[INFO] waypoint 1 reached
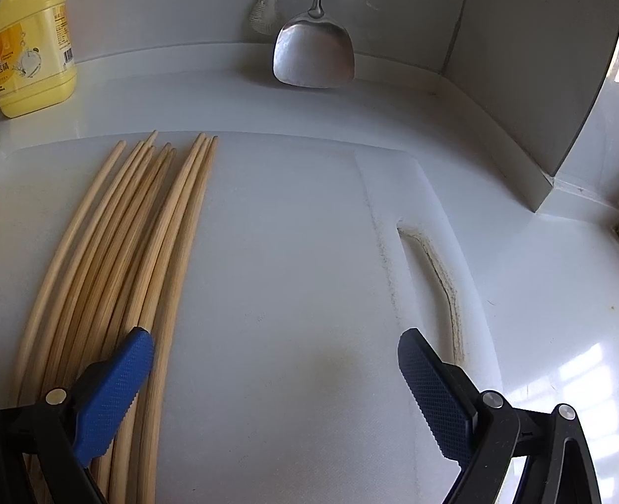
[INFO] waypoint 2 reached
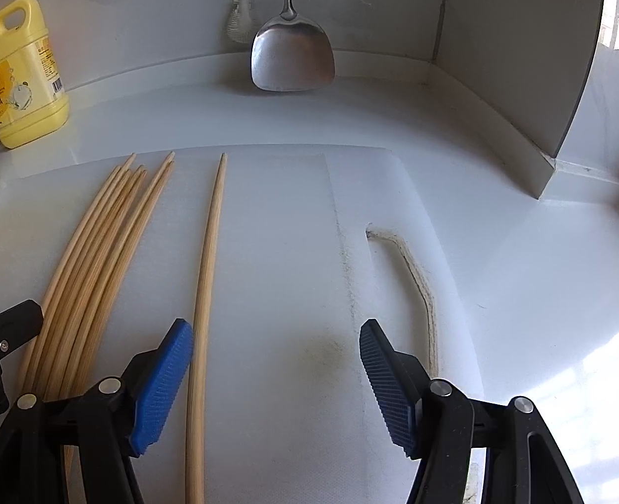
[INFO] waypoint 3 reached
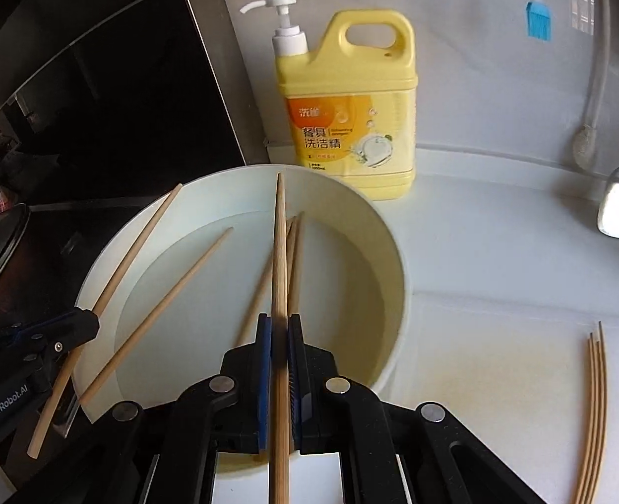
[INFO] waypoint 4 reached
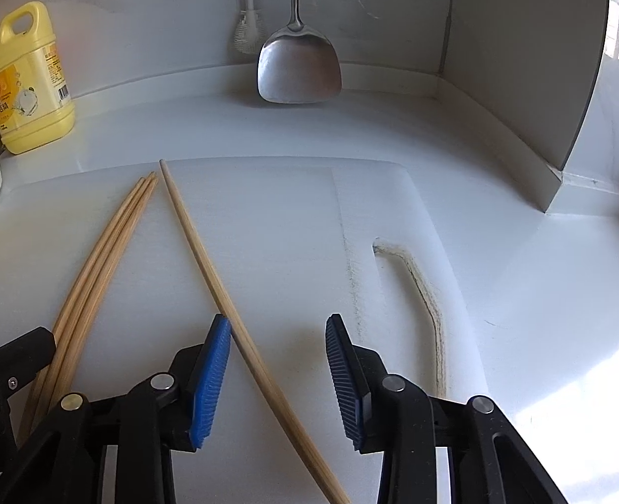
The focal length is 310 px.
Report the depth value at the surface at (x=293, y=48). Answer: 11.1 inches
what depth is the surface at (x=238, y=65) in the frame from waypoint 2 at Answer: 13.8 inches
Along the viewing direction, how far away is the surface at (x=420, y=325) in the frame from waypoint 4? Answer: 5.5 inches
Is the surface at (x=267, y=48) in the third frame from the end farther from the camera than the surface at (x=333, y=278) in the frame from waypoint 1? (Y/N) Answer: Y
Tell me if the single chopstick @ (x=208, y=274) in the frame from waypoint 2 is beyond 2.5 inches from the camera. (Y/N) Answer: Y
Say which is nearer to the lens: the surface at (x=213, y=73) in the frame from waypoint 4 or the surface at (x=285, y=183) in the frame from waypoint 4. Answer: The surface at (x=285, y=183) in the frame from waypoint 4
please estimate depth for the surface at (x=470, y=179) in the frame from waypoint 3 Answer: 14.7 inches
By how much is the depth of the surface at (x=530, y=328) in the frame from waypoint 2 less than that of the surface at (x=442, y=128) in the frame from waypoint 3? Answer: 7.8 inches
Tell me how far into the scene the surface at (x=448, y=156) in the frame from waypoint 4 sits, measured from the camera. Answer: 10.7 inches
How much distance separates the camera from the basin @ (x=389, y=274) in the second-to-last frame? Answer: 9.2 inches
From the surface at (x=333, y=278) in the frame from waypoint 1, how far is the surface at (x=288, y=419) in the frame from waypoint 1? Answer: 2.8 inches
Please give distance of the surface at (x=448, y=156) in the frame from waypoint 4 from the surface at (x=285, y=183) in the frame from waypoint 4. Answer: 7.0 inches
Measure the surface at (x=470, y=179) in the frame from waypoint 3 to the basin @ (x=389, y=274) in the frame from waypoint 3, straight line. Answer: 9.5 inches
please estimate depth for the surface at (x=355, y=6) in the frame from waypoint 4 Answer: 12.1 inches
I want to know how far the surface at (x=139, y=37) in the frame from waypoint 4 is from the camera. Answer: 11.5 inches
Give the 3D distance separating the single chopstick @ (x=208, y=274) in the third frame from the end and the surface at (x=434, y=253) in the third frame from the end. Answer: 4.9 inches
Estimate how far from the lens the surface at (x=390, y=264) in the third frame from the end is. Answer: 6.4 inches
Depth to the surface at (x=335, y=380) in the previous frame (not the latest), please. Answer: 3.2 inches
